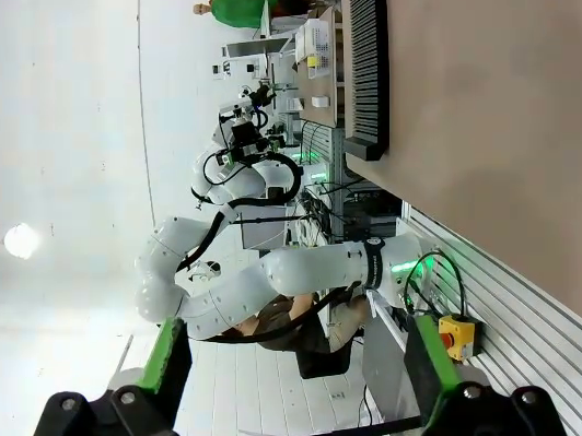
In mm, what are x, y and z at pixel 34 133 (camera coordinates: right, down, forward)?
(-3673, -1196, 4712)

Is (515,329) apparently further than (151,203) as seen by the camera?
No

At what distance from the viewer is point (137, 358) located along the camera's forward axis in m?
3.644

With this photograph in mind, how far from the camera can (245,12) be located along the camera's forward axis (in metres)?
4.136

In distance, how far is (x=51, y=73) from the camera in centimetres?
457.1

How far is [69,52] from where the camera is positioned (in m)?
4.561

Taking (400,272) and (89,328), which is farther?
(89,328)

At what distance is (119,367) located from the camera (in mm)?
3481

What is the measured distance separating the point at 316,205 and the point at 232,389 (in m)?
2.018

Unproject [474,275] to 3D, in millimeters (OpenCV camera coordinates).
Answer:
(371, 118, 733)

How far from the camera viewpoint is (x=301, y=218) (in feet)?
8.477

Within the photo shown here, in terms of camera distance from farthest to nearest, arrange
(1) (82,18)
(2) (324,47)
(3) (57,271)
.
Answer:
1. (3) (57,271)
2. (1) (82,18)
3. (2) (324,47)

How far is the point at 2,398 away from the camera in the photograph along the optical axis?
9.000 ft

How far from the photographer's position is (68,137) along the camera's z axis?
487.5 centimetres

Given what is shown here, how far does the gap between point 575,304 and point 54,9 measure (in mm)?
6221

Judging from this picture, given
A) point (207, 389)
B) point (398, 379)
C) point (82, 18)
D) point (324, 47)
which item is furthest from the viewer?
point (82, 18)

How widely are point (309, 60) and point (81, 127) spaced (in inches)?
166.00

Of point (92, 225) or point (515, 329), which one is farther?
point (92, 225)

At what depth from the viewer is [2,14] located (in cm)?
407.1

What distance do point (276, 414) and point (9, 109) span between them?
5.297 metres

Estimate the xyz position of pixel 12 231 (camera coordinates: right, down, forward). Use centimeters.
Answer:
(-265.8, 13.6, 310.2)

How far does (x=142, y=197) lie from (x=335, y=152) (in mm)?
4137

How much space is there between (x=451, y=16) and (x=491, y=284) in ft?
1.571
